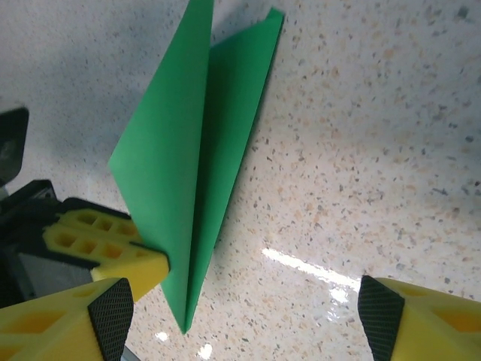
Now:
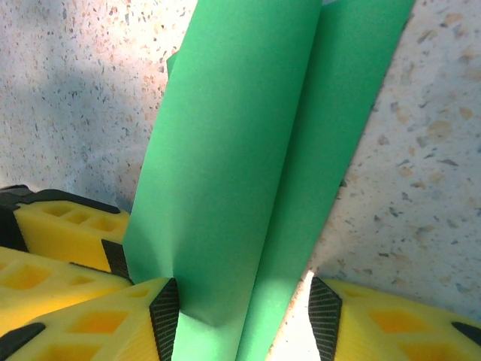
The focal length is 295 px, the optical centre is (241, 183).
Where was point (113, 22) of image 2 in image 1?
out of view
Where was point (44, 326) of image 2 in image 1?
on the gripper
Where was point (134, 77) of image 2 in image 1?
[153, 20]
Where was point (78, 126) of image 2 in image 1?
[116, 55]
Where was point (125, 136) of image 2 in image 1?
[144, 56]
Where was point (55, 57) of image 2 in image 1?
[107, 13]
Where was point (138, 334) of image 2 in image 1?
on the gripper
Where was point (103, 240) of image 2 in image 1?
moved
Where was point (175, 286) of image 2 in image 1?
on the gripper
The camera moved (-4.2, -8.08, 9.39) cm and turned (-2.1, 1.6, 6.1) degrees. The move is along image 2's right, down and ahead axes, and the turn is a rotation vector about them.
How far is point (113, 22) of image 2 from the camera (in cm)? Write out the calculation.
In image 1: out of view, so can't triangulate
Estimated depth ≈ 12.6 cm
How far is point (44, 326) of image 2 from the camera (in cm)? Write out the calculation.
In image 1: it moves with the camera, so can't triangulate
Estimated depth ≈ 6.2 cm
